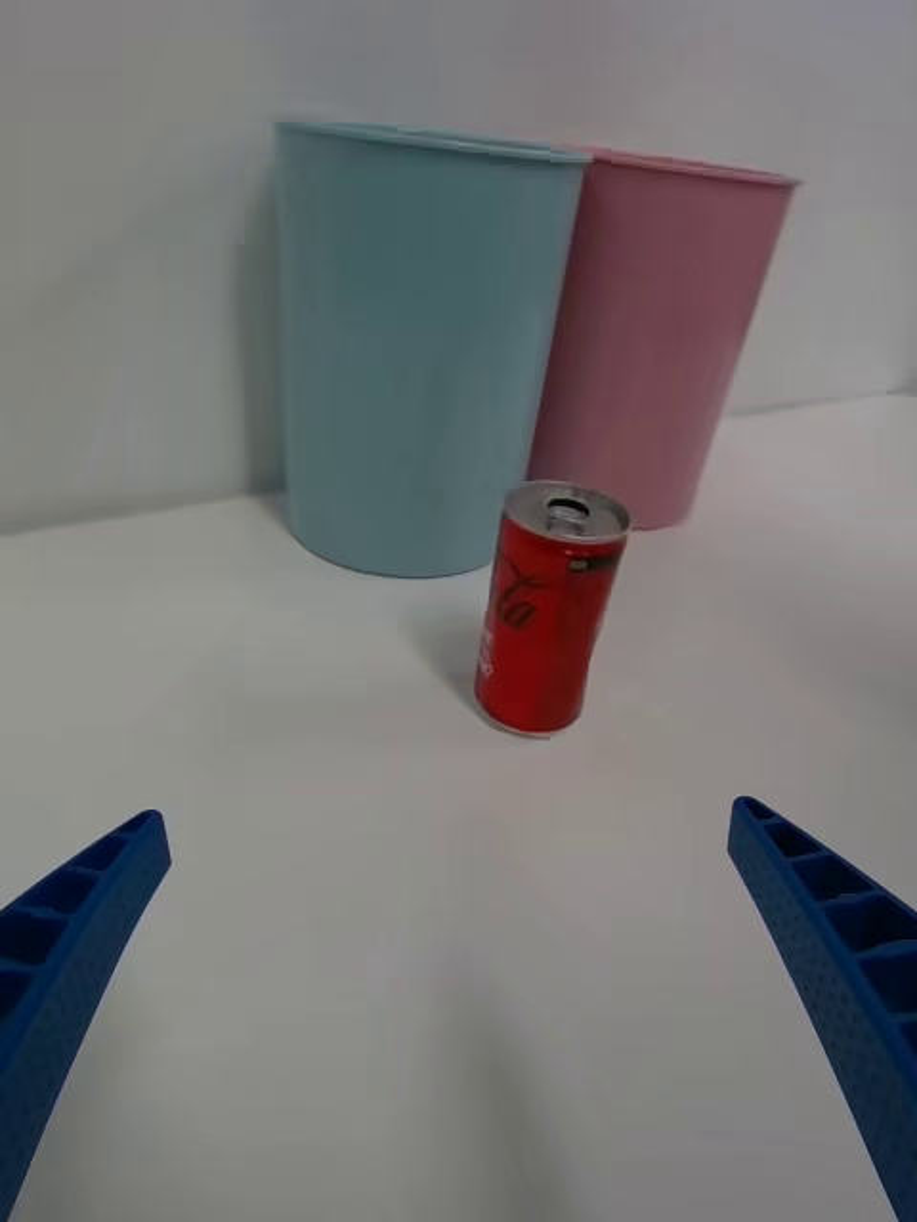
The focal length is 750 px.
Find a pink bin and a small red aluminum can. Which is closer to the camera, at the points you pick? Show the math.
Pink bin: pixel (660, 335), depth ≈ 45.0 cm
Small red aluminum can: pixel (551, 611), depth ≈ 29.7 cm
Depths: 29.7 < 45.0
Closer: small red aluminum can
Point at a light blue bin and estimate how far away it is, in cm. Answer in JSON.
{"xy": [417, 346], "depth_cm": 36.8}
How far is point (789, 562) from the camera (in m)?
0.51
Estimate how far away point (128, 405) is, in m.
0.45
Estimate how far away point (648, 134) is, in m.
0.54
